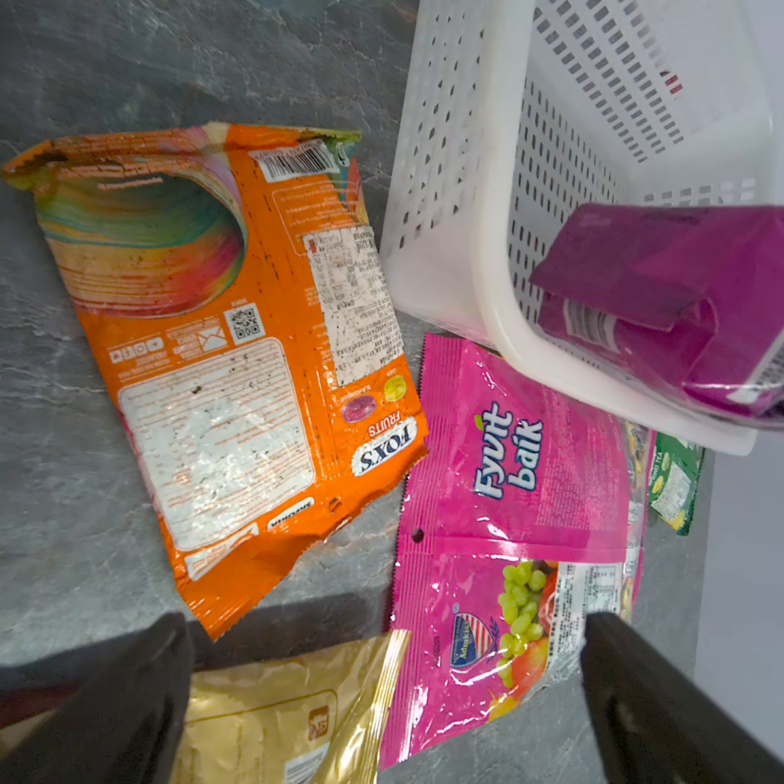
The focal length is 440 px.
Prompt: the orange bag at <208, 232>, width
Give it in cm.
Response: About 11.8 centimetres

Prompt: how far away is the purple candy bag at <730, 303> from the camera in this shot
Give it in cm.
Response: About 16.6 centimetres

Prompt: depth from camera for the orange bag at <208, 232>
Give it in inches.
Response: About 6.0 inches

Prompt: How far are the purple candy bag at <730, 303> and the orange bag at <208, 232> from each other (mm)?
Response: About 193 millimetres

